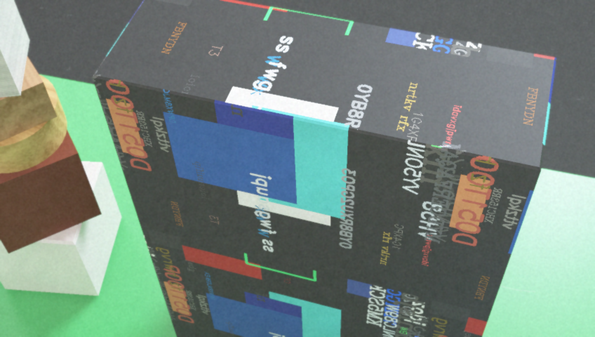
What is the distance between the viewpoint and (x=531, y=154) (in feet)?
0.846

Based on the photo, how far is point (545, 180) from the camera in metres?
0.526

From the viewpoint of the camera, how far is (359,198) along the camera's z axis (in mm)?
296

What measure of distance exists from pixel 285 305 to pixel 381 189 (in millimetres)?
119

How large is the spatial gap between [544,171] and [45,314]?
1.133 feet

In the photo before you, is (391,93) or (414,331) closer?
(391,93)

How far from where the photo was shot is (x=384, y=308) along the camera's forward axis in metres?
0.355

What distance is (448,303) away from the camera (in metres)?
0.335

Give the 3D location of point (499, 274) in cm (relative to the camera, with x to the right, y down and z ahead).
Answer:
(8.1, 4.3, 30.7)

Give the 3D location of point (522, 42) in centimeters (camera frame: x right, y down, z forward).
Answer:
(45.0, -25.2, 152.3)

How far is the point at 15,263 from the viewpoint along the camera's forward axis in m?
0.455

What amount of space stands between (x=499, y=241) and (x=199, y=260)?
151 mm

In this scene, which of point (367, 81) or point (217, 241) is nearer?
point (367, 81)

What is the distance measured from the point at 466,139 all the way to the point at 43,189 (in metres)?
0.242

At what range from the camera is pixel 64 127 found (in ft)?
1.332

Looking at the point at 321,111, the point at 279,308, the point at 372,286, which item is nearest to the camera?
the point at 321,111

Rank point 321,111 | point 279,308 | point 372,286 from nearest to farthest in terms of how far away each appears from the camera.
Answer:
point 321,111, point 372,286, point 279,308

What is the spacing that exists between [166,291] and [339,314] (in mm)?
99

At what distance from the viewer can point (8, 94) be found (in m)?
0.363

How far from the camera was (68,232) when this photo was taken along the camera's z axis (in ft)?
1.429

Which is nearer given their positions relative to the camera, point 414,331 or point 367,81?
point 367,81

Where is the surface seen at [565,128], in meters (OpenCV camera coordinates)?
(0.484, -0.073, 1.377)

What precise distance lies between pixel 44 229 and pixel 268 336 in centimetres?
13.9
